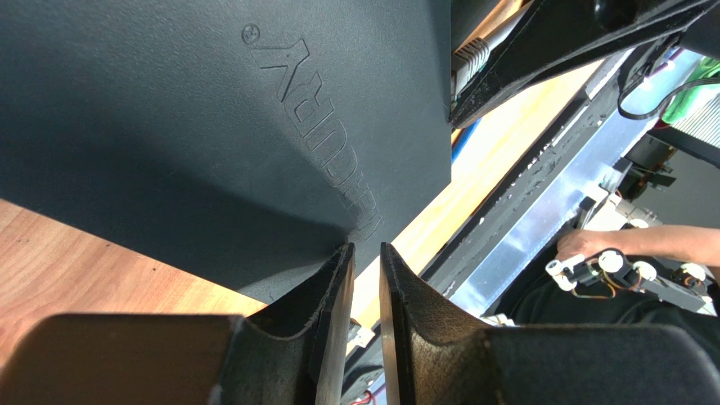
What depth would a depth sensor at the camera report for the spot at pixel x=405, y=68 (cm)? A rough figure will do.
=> 10 cm
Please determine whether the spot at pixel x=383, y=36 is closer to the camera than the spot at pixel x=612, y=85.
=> Yes
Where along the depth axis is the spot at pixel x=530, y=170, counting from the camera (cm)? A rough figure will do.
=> 37 cm
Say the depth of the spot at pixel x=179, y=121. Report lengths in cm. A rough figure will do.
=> 7 cm
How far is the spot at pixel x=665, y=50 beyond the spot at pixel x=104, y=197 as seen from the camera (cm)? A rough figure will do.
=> 33 cm
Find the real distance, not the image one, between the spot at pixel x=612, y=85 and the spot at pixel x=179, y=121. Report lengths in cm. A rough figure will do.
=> 44 cm
